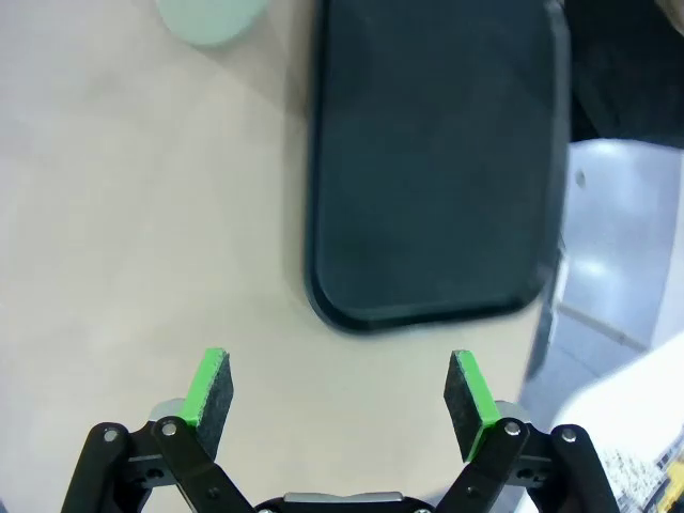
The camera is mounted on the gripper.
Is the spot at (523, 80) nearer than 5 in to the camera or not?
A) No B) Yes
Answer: A) No
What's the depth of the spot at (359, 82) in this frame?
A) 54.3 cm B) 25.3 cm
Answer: B) 25.3 cm
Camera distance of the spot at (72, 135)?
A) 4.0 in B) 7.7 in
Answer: B) 7.7 in
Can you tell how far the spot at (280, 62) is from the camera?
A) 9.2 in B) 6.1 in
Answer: A) 9.2 in
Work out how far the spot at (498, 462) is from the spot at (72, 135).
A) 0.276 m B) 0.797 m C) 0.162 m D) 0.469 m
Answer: A) 0.276 m
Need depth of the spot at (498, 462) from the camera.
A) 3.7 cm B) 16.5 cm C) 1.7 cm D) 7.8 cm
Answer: D) 7.8 cm
